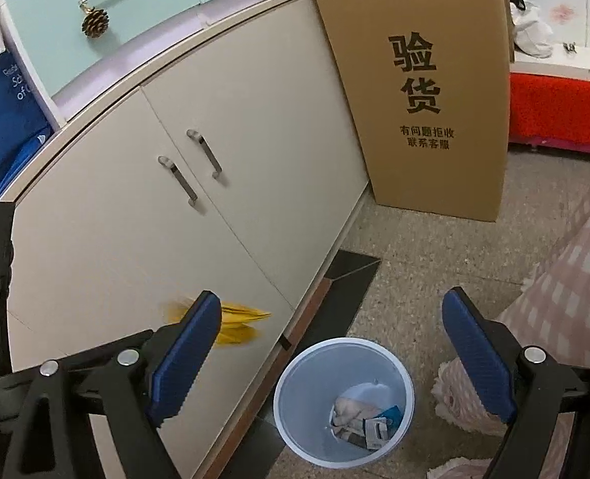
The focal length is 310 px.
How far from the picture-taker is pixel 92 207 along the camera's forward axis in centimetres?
37.5

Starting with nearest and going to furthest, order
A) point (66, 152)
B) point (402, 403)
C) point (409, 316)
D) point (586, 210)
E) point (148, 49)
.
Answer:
1. point (586, 210)
2. point (66, 152)
3. point (148, 49)
4. point (402, 403)
5. point (409, 316)

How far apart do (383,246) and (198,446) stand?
792mm

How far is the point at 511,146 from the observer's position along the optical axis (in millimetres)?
986

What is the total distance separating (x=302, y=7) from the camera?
59.3 cm

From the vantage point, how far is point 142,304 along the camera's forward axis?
47.0 centimetres

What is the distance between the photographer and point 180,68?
16.83 inches

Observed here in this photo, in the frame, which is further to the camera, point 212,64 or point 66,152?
point 212,64

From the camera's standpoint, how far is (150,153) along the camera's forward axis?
0.431 m

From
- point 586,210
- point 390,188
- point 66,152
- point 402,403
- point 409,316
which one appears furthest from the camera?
point 390,188

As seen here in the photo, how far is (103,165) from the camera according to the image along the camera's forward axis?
0.374m

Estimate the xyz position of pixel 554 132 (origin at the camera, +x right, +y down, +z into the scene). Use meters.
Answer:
(0.925, -0.363, 0.783)

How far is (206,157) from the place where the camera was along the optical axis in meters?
0.518

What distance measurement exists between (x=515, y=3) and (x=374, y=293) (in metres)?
1.105

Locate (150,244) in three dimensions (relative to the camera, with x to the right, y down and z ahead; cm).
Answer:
(-23.4, 1.3, 46.8)

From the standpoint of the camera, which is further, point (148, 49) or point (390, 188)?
point (390, 188)

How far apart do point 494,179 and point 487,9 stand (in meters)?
0.476

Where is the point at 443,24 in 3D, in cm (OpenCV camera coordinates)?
(30.4, -45.1, 48.9)

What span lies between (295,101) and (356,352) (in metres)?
0.551

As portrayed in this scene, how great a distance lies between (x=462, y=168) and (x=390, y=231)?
31.6 centimetres

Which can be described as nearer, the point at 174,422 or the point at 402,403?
the point at 174,422

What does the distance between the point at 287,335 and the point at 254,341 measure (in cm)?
13.5

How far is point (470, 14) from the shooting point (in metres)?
0.437
